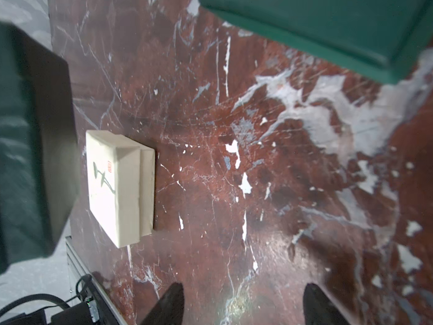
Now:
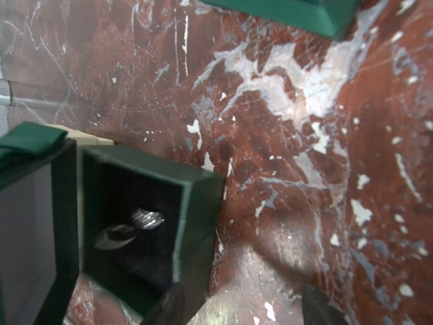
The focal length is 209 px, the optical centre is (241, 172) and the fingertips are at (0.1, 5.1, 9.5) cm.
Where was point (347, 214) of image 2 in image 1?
[393, 259]
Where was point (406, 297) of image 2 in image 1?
out of view
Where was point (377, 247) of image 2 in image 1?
[425, 298]
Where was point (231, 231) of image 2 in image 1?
[266, 252]
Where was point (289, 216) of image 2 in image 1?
[328, 249]
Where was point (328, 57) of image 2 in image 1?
[382, 95]
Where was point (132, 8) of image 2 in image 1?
[174, 24]
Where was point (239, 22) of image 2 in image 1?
[284, 48]
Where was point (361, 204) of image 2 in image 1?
[410, 252]
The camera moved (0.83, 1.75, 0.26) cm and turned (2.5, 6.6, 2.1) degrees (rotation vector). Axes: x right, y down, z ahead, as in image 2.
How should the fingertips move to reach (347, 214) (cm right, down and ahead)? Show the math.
Same point in image 1: (393, 259)
Lens distortion: small
Corrected for the turn = (393, 259) rotated by (-2.5, -6.6, -2.1) degrees = (364, 258)
Disparity in y = 258 - 214 = 44 px
Pixels from centre = 258 - 172 = 86 px
Depth = (focal length * move down - pixels from centre * move ahead) / disparity = (209 * 1.75 - 86 * 0.26) / 44 = (365.75 - 22.36) / 44 = 343.39 / 44 = 7.8 cm
Right of the camera = (x - centre x) * depth / focal length = (347 - 241) * 7.8 / 209 = 4.0 cm
Down from the camera = (y - centre y) * depth / focal length = (214 - 172) * 7.8 / 209 = 1.6 cm
From the fingertips = (right, down, depth) - fingertips = (4.0, 1.6, 7.8) - (0.1, 5.1, 9.5) = (3.9, -3.5, -1.7) cm
Between the fingers? no
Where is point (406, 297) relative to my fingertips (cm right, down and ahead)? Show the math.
Same point in image 1: out of view, so can't triangulate
Estimated depth: about 7.6 cm
Right of the camera: about 6.0 cm
Down from the camera: about 4.2 cm
From the fingertips = (right, down, depth) - fingertips = (6.0, 4.2, 7.6) - (0.1, 5.1, 9.5) = (5.9, -0.9, -1.9) cm
Between the fingers? no
